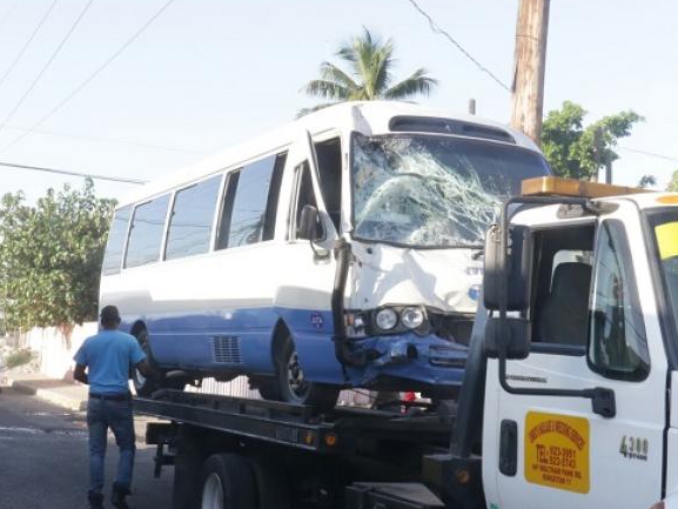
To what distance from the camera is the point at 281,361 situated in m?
8.58

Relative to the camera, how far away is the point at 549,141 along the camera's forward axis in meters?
25.1

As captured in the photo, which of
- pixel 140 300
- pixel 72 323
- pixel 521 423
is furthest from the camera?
pixel 72 323

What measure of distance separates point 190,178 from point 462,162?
4029 mm

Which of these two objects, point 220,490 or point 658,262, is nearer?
point 658,262

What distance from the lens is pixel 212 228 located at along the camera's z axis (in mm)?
10106

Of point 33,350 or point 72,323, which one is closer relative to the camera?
point 72,323

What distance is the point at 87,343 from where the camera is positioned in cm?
1031

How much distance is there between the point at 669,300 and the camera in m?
4.40

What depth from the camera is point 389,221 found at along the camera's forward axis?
7.46 meters

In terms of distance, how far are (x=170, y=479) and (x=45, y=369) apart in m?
28.3

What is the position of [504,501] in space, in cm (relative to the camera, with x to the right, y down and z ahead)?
(75, 112, 521)

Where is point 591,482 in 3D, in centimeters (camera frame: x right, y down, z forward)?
(102, 92, 462)

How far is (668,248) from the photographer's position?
454 centimetres

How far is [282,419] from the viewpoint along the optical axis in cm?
783

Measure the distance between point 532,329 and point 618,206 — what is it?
2.31 feet

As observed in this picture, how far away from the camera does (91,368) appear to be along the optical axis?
10310 mm

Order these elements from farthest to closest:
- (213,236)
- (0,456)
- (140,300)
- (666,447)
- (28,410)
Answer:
(28,410) > (0,456) > (140,300) > (213,236) > (666,447)

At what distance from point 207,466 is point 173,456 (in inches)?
67.7

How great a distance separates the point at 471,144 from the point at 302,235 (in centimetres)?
137

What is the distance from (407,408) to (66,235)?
1121 inches

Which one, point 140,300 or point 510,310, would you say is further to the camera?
point 140,300

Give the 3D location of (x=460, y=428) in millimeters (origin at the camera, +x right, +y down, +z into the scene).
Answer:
(597, 858, 5628)
